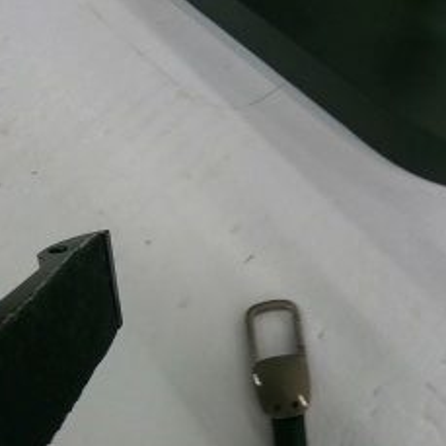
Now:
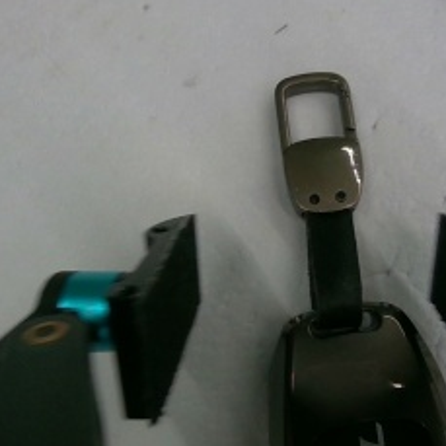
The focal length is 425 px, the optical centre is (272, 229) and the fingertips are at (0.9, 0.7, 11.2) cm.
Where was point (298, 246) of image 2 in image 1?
[269, 442]
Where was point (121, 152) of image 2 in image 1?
[131, 364]
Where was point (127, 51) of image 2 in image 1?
[134, 280]
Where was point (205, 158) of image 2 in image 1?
[194, 368]
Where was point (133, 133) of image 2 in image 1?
[140, 348]
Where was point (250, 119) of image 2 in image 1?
[227, 335]
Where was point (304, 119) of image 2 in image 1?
[268, 334]
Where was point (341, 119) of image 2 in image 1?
[295, 337]
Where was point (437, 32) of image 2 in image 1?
[362, 258]
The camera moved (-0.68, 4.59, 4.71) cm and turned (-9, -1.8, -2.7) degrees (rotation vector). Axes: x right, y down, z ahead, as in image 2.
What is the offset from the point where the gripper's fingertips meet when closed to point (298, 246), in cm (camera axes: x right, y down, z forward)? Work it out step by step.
In image 1: (269, 442)
Lens distortion: small
With the camera's turn undone = (269, 442) rotated by (9, 1.8, 2.7) degrees = (274, 364)
Parallax in y = 364 - 246 = 118 px
Pixels from centre = 364 - 229 = 135 px
Depth = (focal length · move down - pixels from centre · move ahead) / parallax = (425 · 4.59 - 135 · 4.71) / 118 = (1950.75 - 635.85) / 118 = 1314.9 / 118 = 11.1 cm
Right of the camera = (x - centre x) · depth / focal length = (298 - 272) · 11.1 / 425 = 0.7 cm
Down from the camera = (y - centre y) · depth / focal length = (246 - 229) · 11.1 / 425 = 0.4 cm
From the fingertips = (right, down, depth) - fingertips = (0.7, 0.4, 11.1) - (0.9, 0.7, 11.2) = (-0.2, -0.3, -0.1) cm
Would the fingertips close on that exact spot? yes
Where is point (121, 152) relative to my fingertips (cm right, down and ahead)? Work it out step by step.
In image 1: (131, 364)
Lens distortion: small
With the camera's turn undone = (131, 364) rotated by (9, 1.8, 2.7) degrees = (146, 286)
Parallax in y = 286 - 152 = 134 px
Pixels from centre = 286 - 229 = 57 px
Depth = (focal length · move down - pixels from centre · move ahead) / parallax = (425 · 4.59 - 57 · 4.71) / 134 = (1950.75 - 268.47) / 134 = 1682.28 / 134 = 12.6 cm
Right of the camera = (x - centre x) · depth / focal length = (121 - 272) · 12.6 / 425 = -4.5 cm
Down from the camera = (y - centre y) · depth / focal length = (152 - 229) · 12.6 / 425 = -2.3 cm
From the fingertips = (right, down, depth) - fingertips = (-4.5, -2.3, 12.6) - (0.9, 0.7, 11.2) = (-5.4, -3.0, 1.4) cm
Would the fingertips close on that exact spot? no
